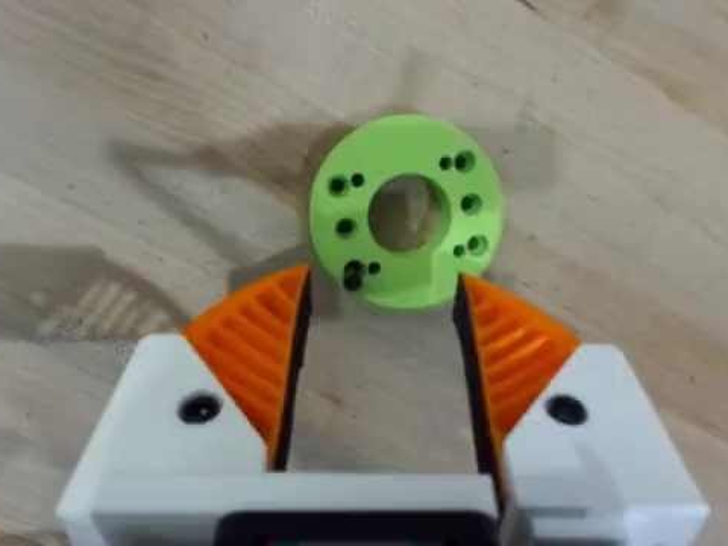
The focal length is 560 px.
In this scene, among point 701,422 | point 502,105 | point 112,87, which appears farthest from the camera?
point 701,422

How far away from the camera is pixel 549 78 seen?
10.34 inches

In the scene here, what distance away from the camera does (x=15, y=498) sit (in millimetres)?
267

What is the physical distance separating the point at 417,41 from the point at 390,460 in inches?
8.11

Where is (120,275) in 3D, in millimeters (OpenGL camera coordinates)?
(-111, -1, -255)

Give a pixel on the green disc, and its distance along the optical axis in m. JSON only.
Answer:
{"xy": [404, 211], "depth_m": 0.265}

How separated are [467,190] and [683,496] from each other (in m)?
0.170

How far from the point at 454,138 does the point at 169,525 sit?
0.194 meters

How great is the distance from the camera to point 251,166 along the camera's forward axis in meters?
0.253

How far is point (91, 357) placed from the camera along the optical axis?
10.21 inches

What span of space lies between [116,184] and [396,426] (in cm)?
17.7

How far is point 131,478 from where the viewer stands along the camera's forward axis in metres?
0.100

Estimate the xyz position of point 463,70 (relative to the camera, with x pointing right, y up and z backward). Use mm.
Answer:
(46, 95, -257)

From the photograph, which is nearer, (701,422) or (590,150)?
(590,150)

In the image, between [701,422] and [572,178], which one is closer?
[572,178]

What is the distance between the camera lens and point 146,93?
0.243 meters

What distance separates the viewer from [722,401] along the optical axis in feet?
0.997

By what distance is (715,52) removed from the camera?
10.64 inches
